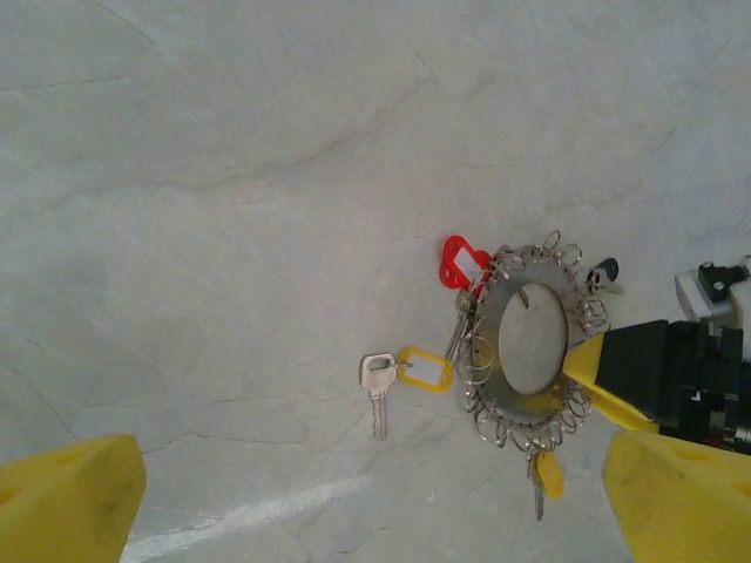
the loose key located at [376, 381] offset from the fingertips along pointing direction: 15.2 centimetres.
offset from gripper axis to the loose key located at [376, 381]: 0.4 centimetres right, 10.0 centimetres down.
